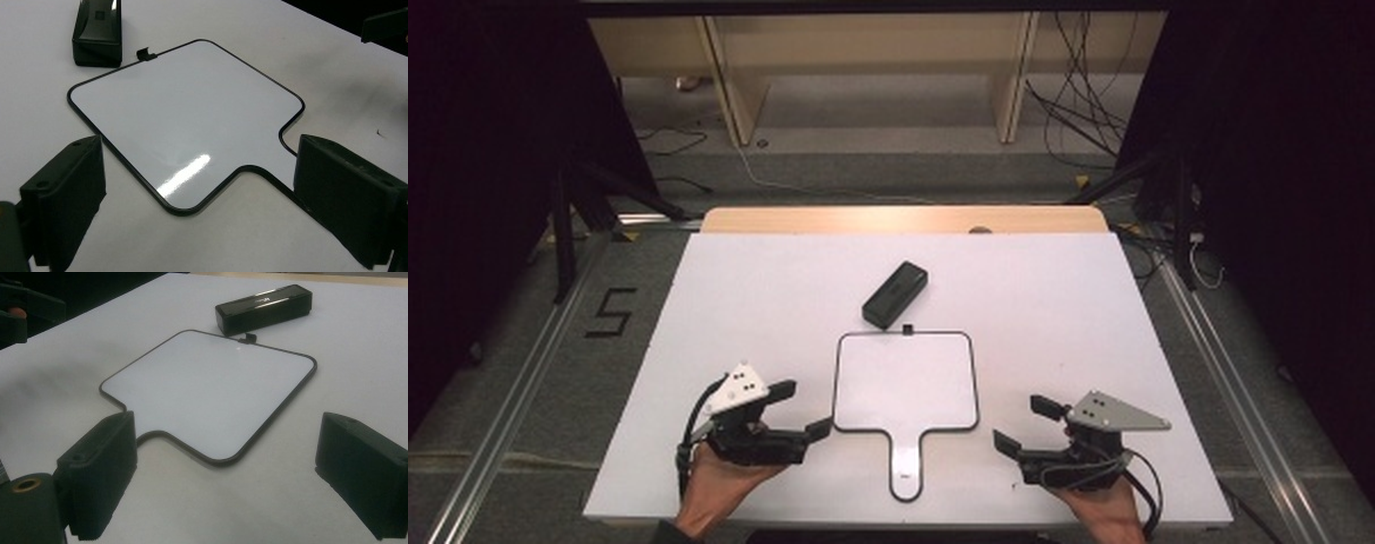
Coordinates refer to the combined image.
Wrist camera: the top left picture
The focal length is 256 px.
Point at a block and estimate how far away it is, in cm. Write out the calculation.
Pixel: (97, 27)
Edges: (74, 29), (120, 29)
Size in the image = 120 - 74 = 46 px
Real size ≈ 4.7 cm
Distance = focal length · real size / size in the image = 256 · 4.7 / 46 = 26.2 cm
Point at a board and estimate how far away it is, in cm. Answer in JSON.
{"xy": [184, 113], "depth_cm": 24.0}
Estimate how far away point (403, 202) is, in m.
0.061
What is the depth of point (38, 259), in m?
0.067
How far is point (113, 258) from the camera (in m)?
0.150
